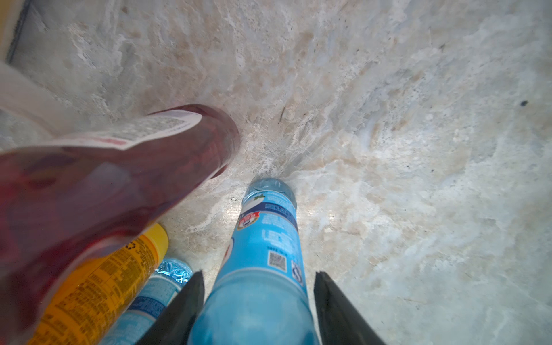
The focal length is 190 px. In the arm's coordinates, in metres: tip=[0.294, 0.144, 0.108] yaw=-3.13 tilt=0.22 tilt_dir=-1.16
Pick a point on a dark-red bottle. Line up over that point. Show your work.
Dark-red bottle: at (119, 178)
Going straight down, the gripper lands at: (274, 201)
Gap right in the image ≈ -0.040 m
Gap up in the image ≈ 0.056 m
Image right, in the arm's axes = (cos(yaw), sin(yaw)) = (cos(-3.13), sin(-3.13)) = (-1.000, -0.012)
Image up, in the arm's axes = (-sin(yaw), cos(yaw)) = (0.012, -1.000)
Move = gap right × image right + gap up × image up = -0.040 × (-1.000, -0.012) + 0.056 × (0.012, -1.000) = (0.041, -0.056) m
Target = tip + move = (0.294, 0.144) + (0.041, -0.056) = (0.335, 0.088) m
Length of the move = √(0.041² + (-0.056)²) = 0.069 m
Lined up already (within 0.02 m)? 0.069 ≥ 0.02, so no
